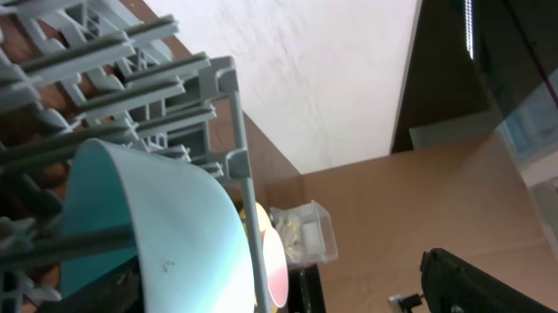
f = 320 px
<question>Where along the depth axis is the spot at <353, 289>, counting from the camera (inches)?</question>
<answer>It's roughly 43.7 in from the lens.</answer>
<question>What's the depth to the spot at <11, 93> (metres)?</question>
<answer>0.114 m.</answer>
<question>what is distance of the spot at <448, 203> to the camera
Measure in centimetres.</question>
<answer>Roughly 109.9 cm.</answer>
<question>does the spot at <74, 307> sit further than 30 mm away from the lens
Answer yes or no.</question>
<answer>Yes.</answer>
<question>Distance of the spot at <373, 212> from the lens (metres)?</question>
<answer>It's about 1.168 m away.</answer>
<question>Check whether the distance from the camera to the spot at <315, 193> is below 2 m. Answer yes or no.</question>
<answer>Yes.</answer>
